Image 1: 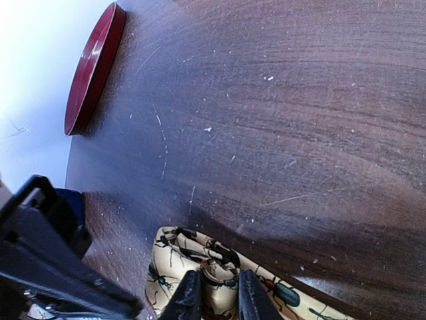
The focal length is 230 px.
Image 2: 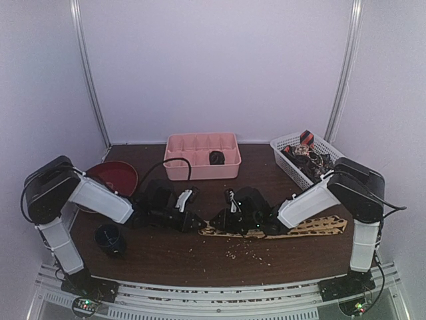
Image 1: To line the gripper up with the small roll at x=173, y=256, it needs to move 0.8 inches to the left.
